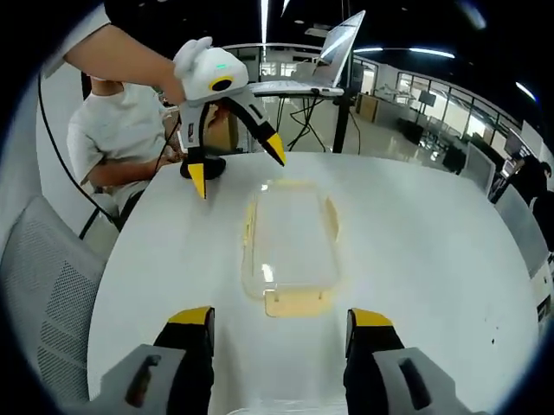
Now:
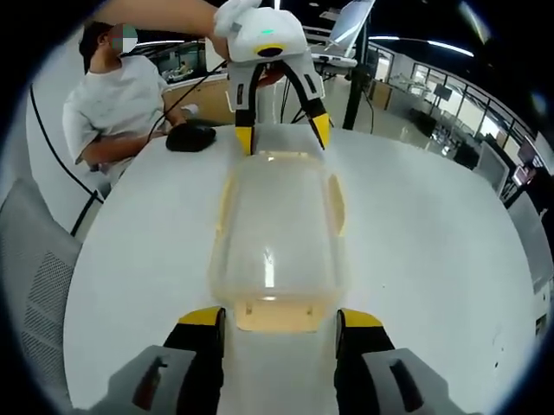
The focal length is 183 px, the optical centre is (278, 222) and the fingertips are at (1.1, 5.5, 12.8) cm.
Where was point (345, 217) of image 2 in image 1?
[339, 227]
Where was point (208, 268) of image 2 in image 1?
[238, 271]
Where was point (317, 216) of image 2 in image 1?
[318, 229]
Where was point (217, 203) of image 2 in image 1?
[238, 222]
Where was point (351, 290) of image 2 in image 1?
[349, 280]
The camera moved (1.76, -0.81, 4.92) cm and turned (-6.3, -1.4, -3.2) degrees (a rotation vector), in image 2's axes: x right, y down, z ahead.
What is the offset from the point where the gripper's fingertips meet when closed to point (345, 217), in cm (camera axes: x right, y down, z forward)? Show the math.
In image 1: (339, 227)
Lens distortion: small
Without the rotation = (339, 227) rotated by (6.3, 1.4, 3.2) degrees = (344, 210)
Shift in y = 210 - 217 = -7 px, too small to triangulate
Depth by eye: about 17.9 cm
Right of the camera: about 7.0 cm
Down from the camera: about -0.5 cm
From the fingertips = (right, down, depth) - fingertips = (7.0, -0.5, 17.9) - (1.1, 5.5, 12.8) = (5.9, -6.0, 5.1) cm
Would the fingertips close on that exact spot? no
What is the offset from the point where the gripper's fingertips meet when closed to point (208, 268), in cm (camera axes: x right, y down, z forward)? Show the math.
In image 1: (238, 271)
Lens distortion: too large to triangulate
Depth by eye: about 14.1 cm
Right of the camera: about -5.8 cm
Down from the camera: about 3.8 cm
From the fingertips = (right, down, depth) - fingertips = (-5.8, 3.8, 14.1) - (1.1, 5.5, 12.8) = (-6.9, -1.7, 1.3) cm
Would the fingertips close on that exact spot? no
